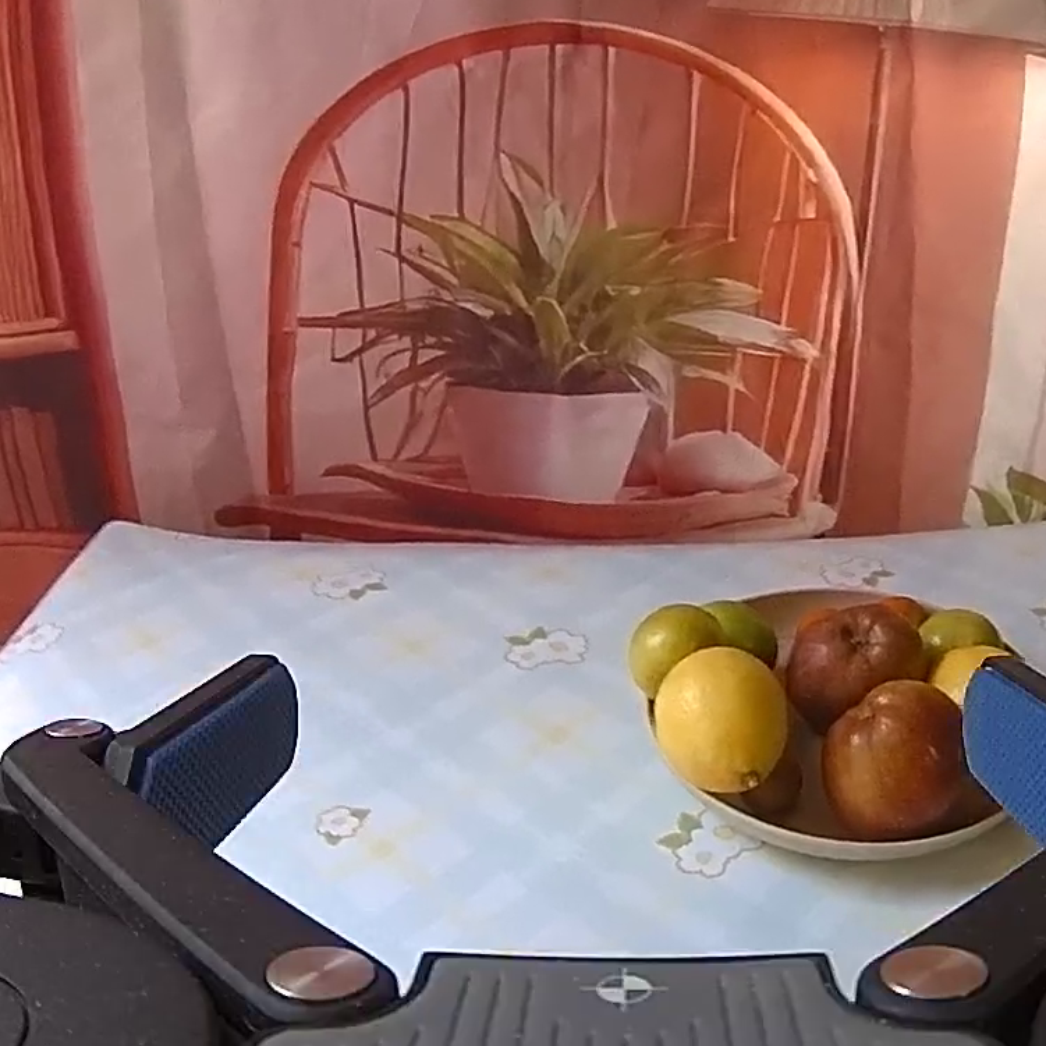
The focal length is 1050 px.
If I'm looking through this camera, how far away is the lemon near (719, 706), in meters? 0.399 meters
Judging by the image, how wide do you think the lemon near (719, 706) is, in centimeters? 5.4 centimeters
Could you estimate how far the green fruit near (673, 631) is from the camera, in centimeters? 45.1 centimeters
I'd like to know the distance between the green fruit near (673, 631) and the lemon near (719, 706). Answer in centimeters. 5.7 centimeters
